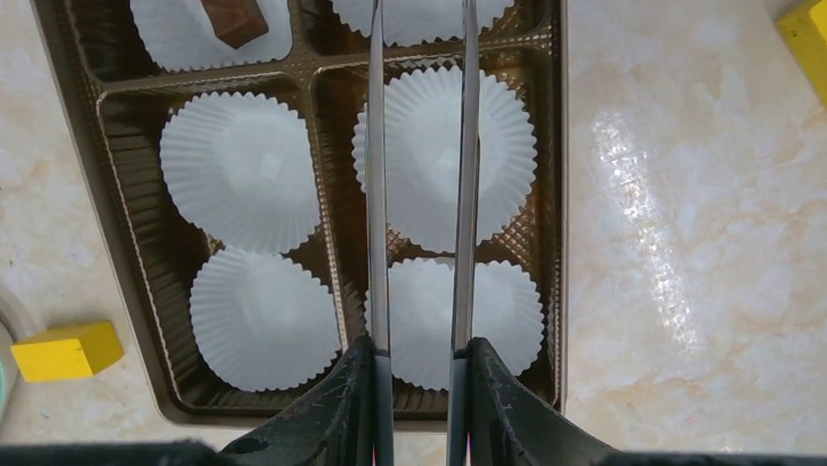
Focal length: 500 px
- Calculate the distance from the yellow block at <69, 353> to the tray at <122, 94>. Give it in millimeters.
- I get 166 millimeters.
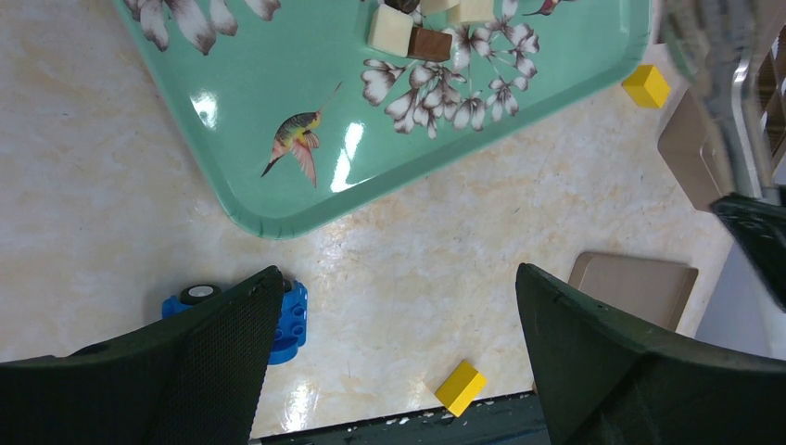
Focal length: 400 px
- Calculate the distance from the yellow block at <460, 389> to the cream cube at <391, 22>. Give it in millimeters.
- I get 351 millimeters.
